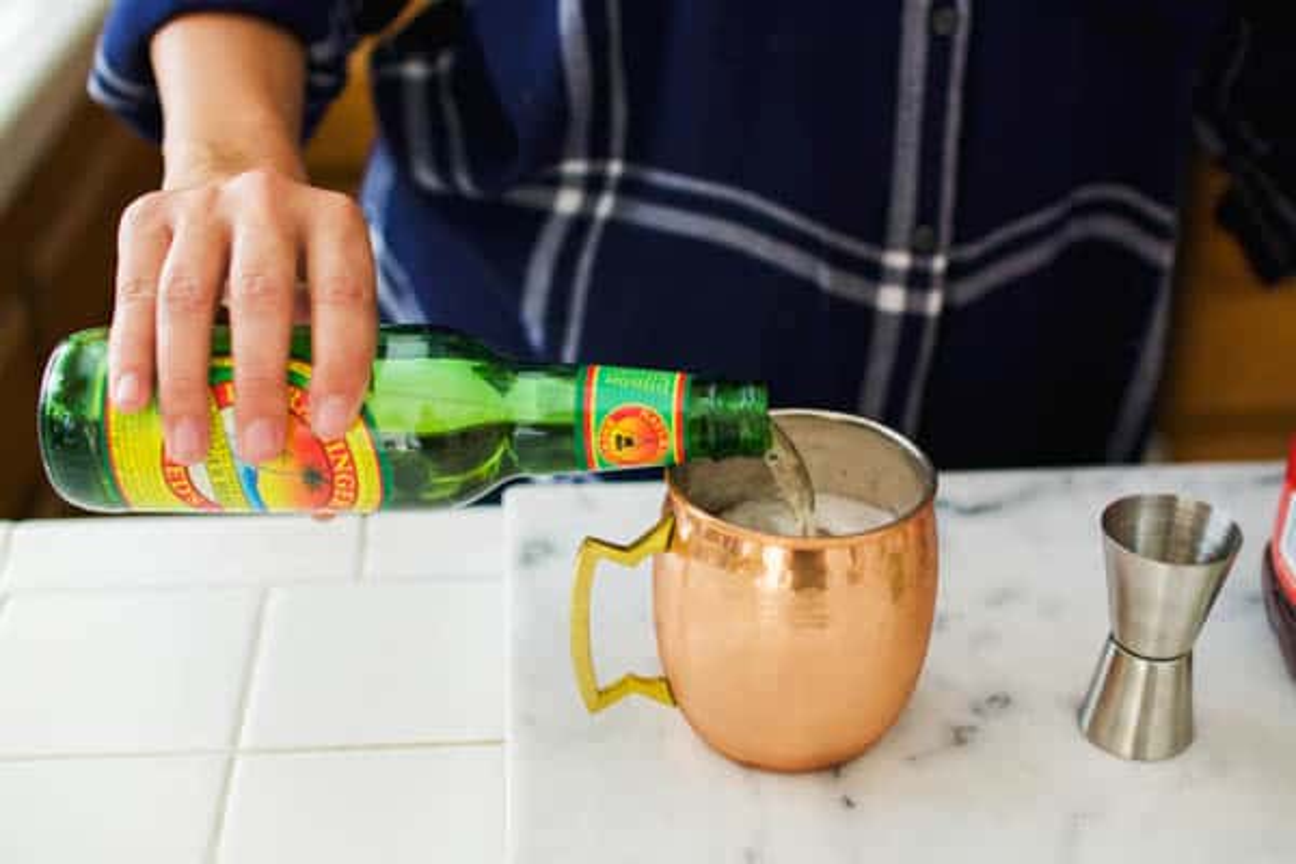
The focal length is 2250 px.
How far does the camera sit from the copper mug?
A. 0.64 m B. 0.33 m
A. 0.64 m
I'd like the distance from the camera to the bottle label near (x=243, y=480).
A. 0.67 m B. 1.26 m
A. 0.67 m
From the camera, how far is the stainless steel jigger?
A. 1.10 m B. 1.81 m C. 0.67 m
C. 0.67 m
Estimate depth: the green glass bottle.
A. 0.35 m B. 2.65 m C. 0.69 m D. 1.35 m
C. 0.69 m
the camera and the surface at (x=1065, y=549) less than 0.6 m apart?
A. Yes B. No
B. No
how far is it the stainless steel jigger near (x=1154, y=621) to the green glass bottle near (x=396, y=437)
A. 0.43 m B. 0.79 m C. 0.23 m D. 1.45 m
C. 0.23 m
